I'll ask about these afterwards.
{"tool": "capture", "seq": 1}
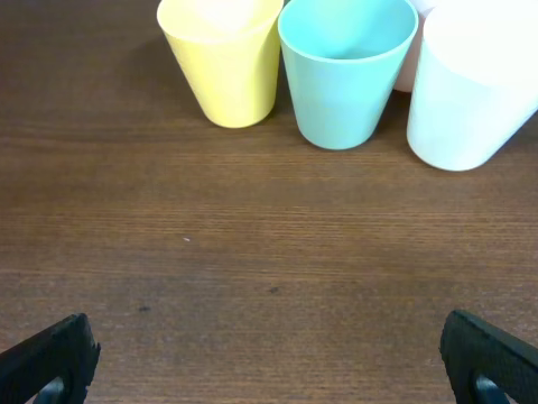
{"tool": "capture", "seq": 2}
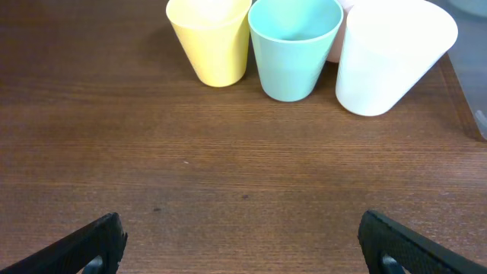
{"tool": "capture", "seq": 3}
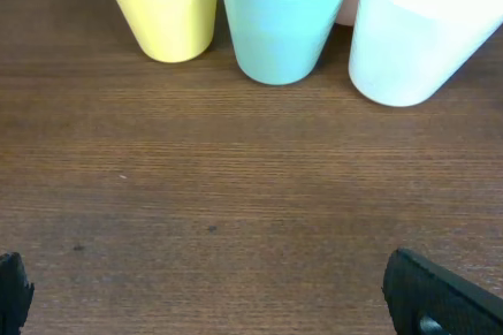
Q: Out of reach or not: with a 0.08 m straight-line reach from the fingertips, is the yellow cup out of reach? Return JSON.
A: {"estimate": true}
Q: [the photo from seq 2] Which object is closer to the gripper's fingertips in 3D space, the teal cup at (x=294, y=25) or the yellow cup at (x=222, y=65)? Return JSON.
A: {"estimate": "yellow cup"}
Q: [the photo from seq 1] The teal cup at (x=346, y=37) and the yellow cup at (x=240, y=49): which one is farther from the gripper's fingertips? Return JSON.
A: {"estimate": "teal cup"}
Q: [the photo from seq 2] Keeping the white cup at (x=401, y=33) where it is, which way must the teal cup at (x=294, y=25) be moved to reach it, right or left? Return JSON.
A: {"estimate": "right"}
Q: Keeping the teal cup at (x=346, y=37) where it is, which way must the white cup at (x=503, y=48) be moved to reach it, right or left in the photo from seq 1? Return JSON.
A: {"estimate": "left"}
